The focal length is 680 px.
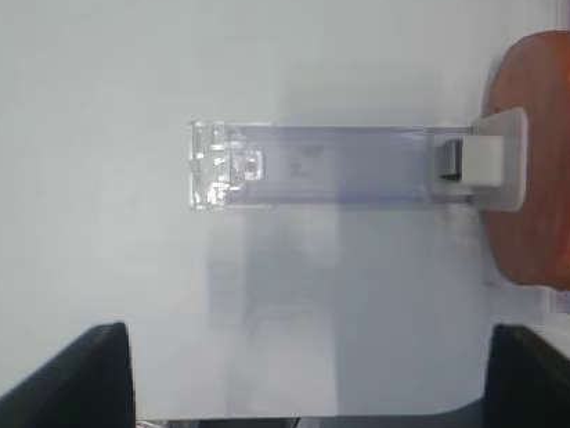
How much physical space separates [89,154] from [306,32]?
109mm

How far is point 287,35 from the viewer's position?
0.297 metres

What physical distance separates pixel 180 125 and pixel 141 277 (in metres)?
0.069

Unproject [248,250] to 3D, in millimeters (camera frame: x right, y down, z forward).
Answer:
(-16, 16, 301)

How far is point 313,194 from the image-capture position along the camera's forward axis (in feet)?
0.987

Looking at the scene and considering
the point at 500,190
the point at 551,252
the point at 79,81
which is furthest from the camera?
the point at 79,81

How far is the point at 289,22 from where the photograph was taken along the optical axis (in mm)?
297

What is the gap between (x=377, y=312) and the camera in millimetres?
305

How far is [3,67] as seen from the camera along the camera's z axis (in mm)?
293

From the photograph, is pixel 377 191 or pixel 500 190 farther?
pixel 377 191

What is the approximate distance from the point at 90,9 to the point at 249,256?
0.418ft

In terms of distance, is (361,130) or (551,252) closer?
(551,252)

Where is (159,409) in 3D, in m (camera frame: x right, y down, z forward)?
(-0.055, 0.085, 0.303)

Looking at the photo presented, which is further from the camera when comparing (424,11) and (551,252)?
(424,11)

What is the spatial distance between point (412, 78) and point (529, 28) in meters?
0.058

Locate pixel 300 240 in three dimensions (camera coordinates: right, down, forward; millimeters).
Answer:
(7, 12, 302)

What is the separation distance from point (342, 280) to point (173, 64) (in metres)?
0.121

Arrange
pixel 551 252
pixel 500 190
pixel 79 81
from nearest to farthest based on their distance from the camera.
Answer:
pixel 551 252 < pixel 500 190 < pixel 79 81

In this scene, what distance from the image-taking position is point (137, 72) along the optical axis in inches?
11.63

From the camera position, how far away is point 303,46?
0.298 m

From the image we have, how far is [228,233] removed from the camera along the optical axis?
0.300m

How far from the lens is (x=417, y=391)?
30.9cm

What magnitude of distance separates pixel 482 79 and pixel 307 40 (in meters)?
0.081
